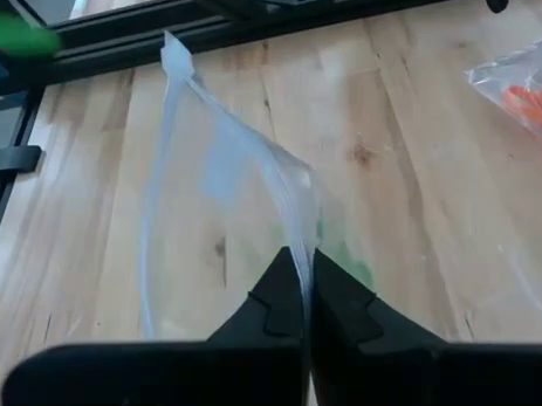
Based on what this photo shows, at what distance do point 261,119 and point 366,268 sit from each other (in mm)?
146

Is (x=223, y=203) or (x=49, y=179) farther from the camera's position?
(x=49, y=179)

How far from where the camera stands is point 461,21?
12.66 inches

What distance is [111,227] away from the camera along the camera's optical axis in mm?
277

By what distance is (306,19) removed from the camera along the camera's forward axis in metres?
0.350

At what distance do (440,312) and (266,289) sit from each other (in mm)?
166

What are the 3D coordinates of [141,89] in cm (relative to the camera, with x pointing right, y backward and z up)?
(-12.2, -35.4, 10.6)

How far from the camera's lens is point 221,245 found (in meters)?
0.254

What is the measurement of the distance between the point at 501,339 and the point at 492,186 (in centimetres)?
9.5

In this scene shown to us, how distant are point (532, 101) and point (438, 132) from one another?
5.8cm

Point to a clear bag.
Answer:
(214, 180)

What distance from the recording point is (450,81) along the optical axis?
0.951 feet

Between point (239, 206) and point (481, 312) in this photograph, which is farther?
point (239, 206)

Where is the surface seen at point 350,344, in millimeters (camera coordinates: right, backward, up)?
(13, -63, -24)

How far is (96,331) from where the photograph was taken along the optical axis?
9.36 inches

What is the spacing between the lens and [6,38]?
0.337 metres

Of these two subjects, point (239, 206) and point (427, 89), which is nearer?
point (239, 206)

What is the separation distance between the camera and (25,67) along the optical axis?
1.188ft
